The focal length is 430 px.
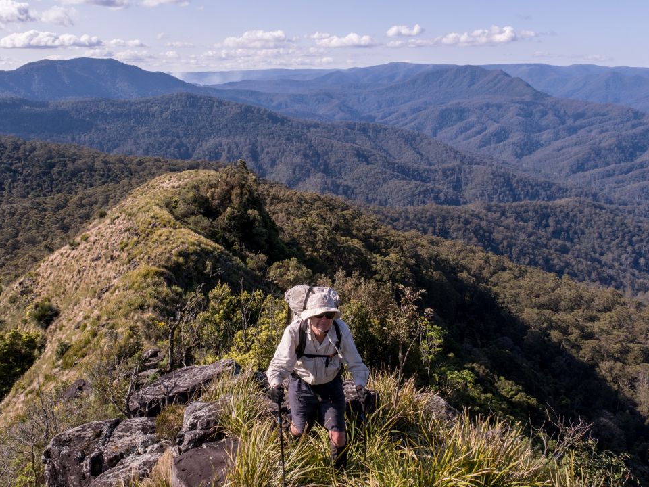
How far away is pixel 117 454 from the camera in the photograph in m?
5.34

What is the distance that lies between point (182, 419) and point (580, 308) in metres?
86.3

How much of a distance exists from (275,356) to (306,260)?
97.4 feet

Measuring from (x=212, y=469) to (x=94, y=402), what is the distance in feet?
16.7

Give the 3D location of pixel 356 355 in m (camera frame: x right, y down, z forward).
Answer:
(0.36, 1.25, 4.80)

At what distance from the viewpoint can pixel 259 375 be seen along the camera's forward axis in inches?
258

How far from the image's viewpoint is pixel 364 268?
133ft

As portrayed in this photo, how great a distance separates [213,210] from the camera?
99.1 feet

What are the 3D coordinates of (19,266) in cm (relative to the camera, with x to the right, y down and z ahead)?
(-2974, 222, 4070)

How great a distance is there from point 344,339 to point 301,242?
110ft

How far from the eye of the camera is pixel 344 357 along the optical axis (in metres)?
4.72

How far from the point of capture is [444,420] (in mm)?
5632

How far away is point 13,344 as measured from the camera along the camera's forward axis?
17551 millimetres

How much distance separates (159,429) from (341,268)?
92.4 feet

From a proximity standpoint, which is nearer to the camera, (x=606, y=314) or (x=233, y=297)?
(x=233, y=297)

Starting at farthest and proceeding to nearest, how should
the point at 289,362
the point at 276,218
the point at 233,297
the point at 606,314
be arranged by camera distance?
1. the point at 606,314
2. the point at 276,218
3. the point at 233,297
4. the point at 289,362

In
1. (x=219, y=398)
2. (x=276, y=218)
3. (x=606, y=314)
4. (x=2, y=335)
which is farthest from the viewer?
(x=606, y=314)

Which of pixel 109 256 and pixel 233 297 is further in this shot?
pixel 109 256

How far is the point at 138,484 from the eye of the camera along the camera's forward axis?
14.4 feet

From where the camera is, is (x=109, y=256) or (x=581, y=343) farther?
(x=581, y=343)

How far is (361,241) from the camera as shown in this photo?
51.7 meters

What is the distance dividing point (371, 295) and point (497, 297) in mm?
61113

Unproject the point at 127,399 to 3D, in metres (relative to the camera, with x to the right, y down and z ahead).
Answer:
(-3.01, 2.38, 6.42)
